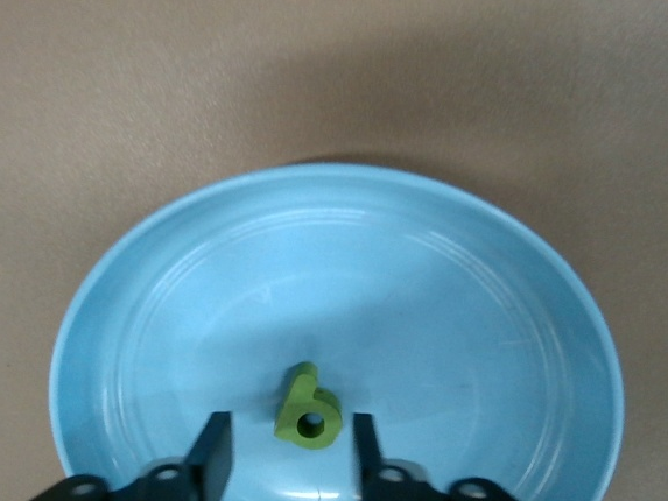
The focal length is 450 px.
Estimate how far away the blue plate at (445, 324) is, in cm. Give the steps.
Physical span ~ 18.2 cm
Edges: (52, 379), (611, 339)
Span in the image = sqrt((611 - 52)**2 + (379 - 339)**2) = 560 px
Distance = focal length * physical span / span in the image = 450 * 18.2 / 560 = 14.6 cm
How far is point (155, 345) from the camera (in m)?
0.169
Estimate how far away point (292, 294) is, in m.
0.162
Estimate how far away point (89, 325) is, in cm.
15.3
